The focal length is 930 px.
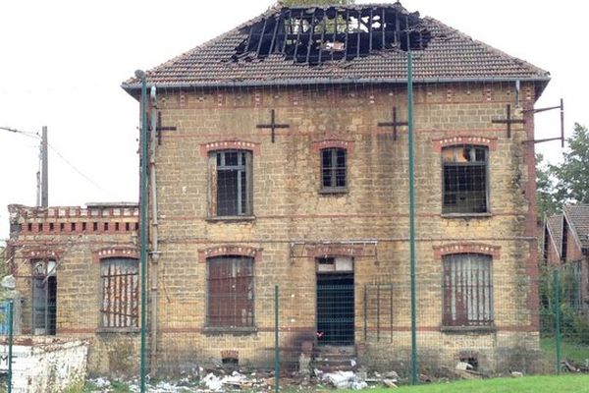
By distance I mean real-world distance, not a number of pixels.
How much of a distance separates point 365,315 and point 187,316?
15.7 feet

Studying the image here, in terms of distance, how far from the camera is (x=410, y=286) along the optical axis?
2380 cm

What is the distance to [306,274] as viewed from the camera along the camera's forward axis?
24.9m

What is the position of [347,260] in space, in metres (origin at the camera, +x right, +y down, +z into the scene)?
(1.41, 1.73, 25.02)

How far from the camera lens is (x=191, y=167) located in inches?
994

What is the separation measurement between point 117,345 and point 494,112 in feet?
39.2

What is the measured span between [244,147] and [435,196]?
529 centimetres

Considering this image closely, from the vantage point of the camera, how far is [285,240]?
984 inches

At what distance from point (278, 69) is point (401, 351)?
836 cm

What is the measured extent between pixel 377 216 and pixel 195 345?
5976 mm

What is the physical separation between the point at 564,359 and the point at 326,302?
6783mm

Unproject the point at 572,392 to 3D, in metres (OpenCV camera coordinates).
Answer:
(4.62, 3.25, 15.43)

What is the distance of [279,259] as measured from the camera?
25.0 m

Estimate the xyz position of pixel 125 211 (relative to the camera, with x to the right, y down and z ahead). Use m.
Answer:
(-4.65, 0.42, 25.53)

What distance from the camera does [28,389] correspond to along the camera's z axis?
60.5 feet

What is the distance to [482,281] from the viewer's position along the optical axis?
24.8m

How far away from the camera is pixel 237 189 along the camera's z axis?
83.1 ft

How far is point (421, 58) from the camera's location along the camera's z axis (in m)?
25.8
